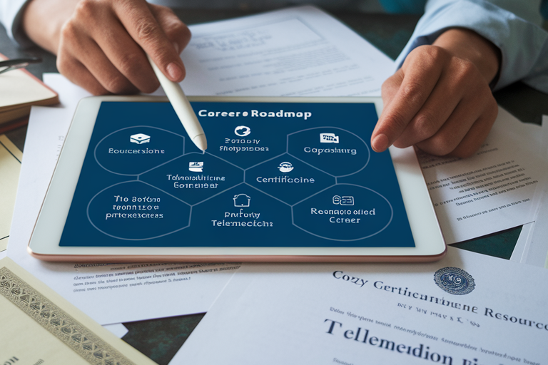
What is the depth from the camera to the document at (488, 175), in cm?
51.8
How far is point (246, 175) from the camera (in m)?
0.482
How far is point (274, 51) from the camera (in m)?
0.714
